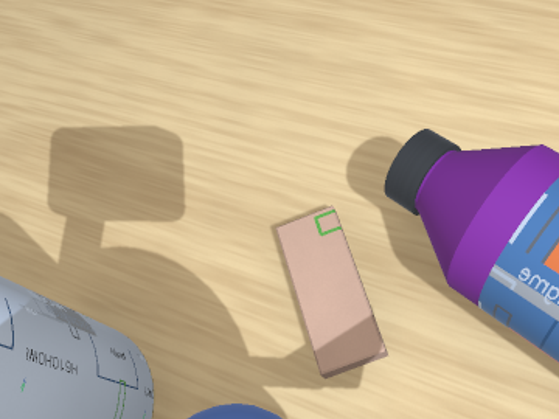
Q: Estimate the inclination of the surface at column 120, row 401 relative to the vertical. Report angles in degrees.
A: 0
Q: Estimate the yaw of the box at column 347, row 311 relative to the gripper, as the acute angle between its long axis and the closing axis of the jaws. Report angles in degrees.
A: 74
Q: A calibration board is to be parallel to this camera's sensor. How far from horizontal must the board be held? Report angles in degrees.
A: 32
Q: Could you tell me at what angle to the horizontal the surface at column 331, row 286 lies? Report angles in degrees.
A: 0
